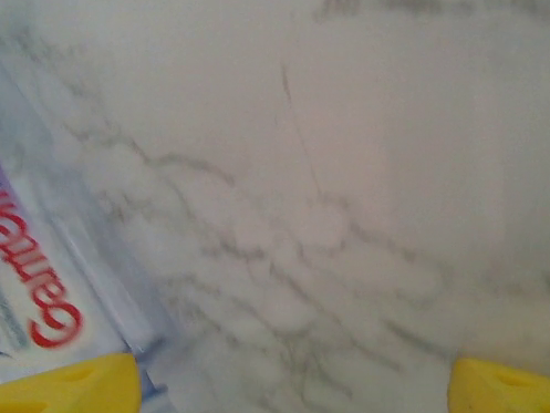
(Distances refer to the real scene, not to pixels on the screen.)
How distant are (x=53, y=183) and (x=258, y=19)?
0.111 m

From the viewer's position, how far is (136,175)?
14.6cm

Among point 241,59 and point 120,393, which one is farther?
point 241,59

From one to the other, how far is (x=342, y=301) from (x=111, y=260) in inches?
3.60

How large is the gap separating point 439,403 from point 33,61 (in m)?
0.184

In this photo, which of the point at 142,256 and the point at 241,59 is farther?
the point at 142,256

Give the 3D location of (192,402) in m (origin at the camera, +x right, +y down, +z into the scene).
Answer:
(-0.027, 0.064, 0.142)

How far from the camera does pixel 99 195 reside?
159mm

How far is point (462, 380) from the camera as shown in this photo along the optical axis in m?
0.085

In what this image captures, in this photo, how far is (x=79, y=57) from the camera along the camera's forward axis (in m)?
0.157

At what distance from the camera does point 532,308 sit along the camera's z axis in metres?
0.083

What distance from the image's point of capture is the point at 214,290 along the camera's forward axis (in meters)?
0.131

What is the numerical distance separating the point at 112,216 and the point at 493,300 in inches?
4.88

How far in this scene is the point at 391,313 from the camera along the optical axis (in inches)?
3.93

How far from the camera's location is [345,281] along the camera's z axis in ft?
0.347

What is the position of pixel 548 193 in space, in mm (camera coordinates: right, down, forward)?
(51, -2, 80)

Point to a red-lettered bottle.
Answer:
(16, 285)

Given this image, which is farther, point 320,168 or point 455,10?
point 320,168
